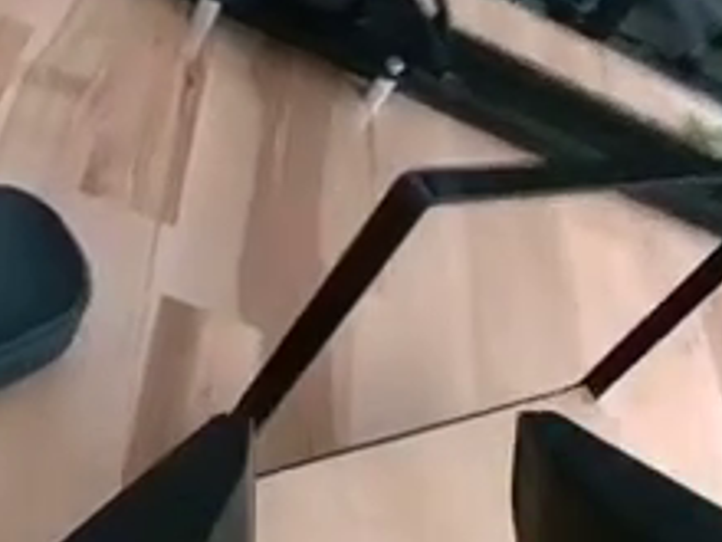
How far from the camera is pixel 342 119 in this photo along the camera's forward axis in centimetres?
57.8

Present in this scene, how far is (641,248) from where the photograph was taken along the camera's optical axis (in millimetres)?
640

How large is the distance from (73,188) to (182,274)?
5.9 centimetres

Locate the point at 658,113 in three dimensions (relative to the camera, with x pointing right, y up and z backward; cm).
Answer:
(21.3, 11.3, -77.9)

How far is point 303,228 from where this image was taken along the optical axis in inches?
19.73

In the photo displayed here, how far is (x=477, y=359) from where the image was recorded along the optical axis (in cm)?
49.8

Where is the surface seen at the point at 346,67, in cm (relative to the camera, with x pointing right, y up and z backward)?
(-0.9, 11.5, -60.3)

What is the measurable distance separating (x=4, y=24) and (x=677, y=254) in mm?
411

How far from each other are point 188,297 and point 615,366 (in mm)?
176

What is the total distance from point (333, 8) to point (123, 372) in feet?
0.941

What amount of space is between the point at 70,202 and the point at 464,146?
0.857 feet

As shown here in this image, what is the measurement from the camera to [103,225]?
1.432 feet

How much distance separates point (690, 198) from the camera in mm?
684

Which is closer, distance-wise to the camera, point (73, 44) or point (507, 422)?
point (507, 422)

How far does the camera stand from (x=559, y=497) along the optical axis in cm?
9.2

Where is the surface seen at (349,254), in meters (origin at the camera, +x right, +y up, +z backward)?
(-0.003, 0.004, -0.249)

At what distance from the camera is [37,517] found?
0.335 metres

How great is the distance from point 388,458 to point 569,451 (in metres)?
0.269

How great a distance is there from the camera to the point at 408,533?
13.51 inches
